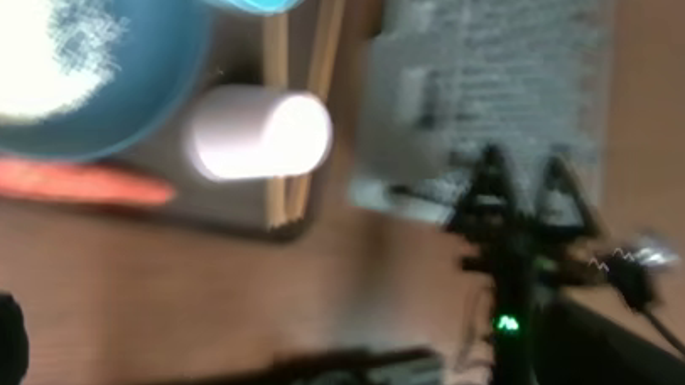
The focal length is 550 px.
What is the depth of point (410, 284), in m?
0.650
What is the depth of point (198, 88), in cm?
42.4
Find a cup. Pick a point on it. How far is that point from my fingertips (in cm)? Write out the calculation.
Where the fingertips would meet: at (271, 326), depth ≈ 9.5 cm
Cup: at (260, 129), depth ≈ 37.7 cm
Forward = object depth - fingertip depth = 37.7 - 9.5 = 28.2 cm
Right of the fingertips ≈ -1.0 cm
Down from the fingertips ≈ -3.6 cm
Distance = √(forward² + right² + down²) = √(28.2² + (-1.0)² + (-3.6)²) = 28.4 cm
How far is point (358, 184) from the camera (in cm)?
56.2
